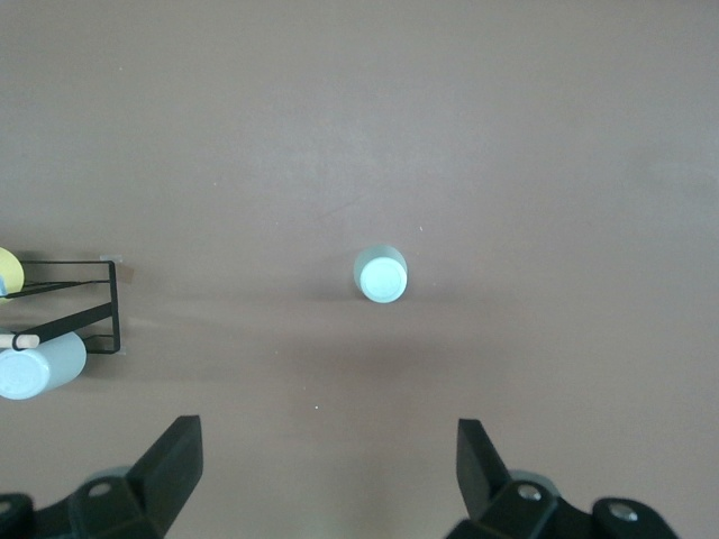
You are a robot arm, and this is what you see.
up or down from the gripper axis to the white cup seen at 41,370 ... down
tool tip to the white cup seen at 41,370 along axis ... 0.288 metres
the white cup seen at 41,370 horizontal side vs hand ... left
